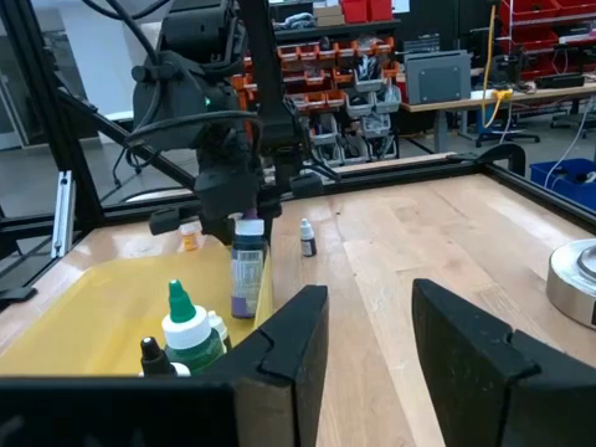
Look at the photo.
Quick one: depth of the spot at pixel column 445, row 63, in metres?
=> ~2.174 metres.
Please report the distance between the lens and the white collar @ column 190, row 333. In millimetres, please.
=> ~243 millimetres.
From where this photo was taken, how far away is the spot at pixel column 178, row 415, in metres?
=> ~0.036 metres.
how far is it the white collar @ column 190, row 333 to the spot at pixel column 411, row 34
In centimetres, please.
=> ~380.8 centimetres.
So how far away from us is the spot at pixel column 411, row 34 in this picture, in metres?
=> ~3.453 metres.
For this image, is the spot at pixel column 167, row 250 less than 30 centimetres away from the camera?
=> No.
